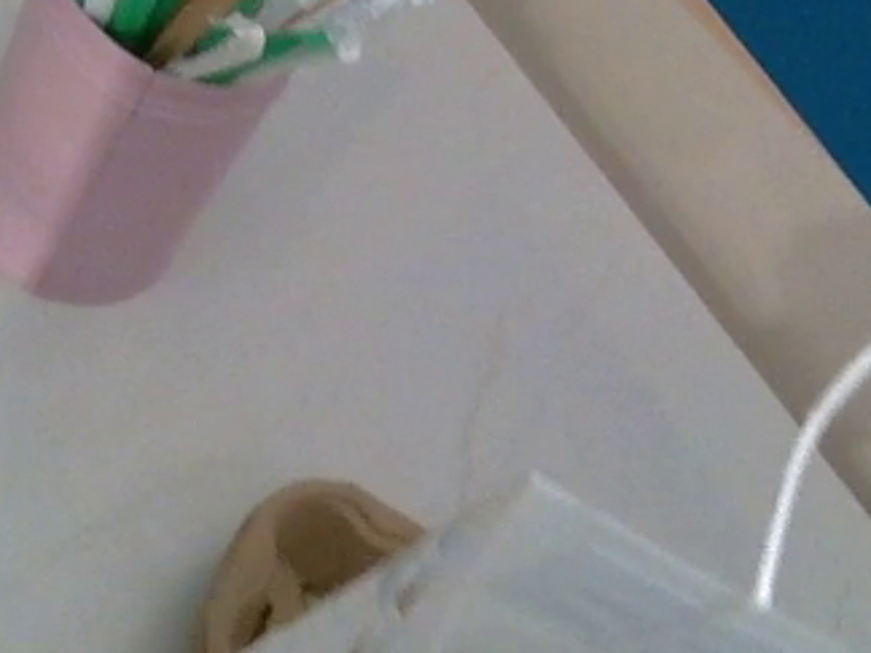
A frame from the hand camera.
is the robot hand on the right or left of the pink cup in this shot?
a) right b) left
a
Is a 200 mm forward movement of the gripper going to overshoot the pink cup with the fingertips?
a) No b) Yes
a
